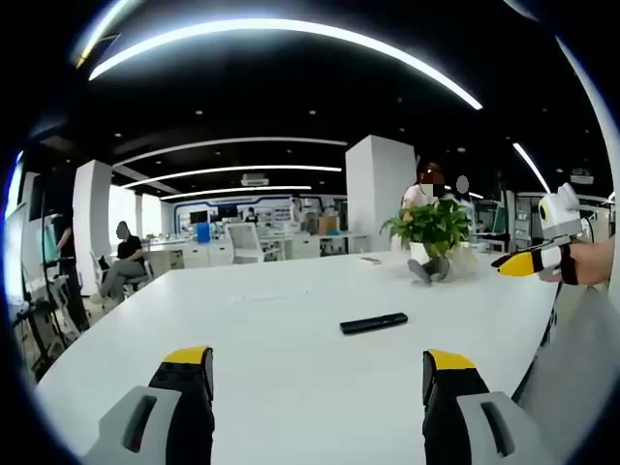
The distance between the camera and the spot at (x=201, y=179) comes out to 461 cm.
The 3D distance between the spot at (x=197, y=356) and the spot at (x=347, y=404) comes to 21 cm.
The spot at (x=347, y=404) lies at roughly 20 cm from the camera.
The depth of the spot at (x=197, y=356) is 8 cm.
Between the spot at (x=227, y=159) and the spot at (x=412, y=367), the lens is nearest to the spot at (x=412, y=367).
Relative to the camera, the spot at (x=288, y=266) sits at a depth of 101 cm.
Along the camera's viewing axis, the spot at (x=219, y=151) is 345 cm out.
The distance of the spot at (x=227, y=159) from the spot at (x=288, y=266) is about 412 cm.
